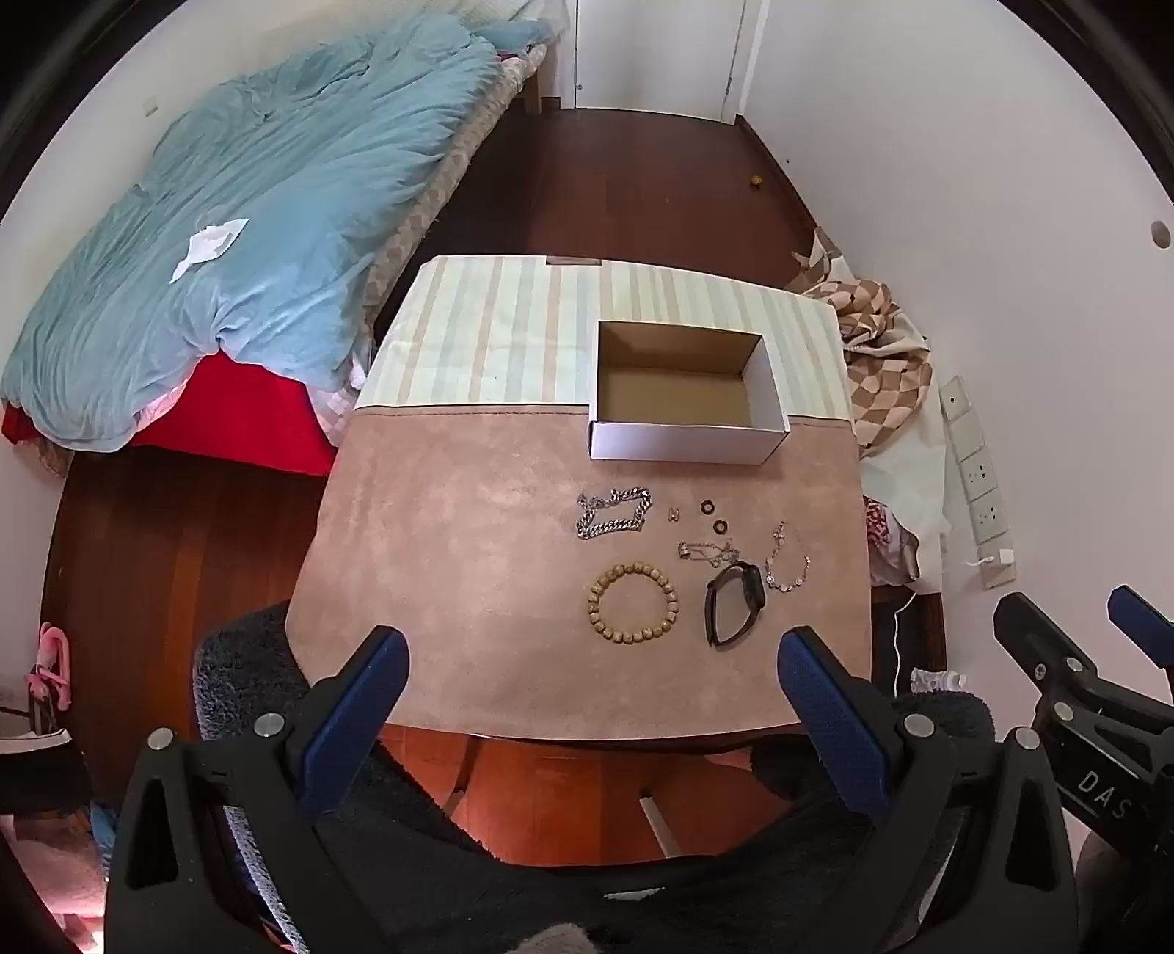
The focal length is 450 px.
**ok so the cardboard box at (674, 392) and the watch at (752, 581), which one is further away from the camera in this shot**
The cardboard box.

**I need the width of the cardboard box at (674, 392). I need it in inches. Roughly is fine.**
About 8 inches.

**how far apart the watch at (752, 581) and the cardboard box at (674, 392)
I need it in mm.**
About 216 millimeters.

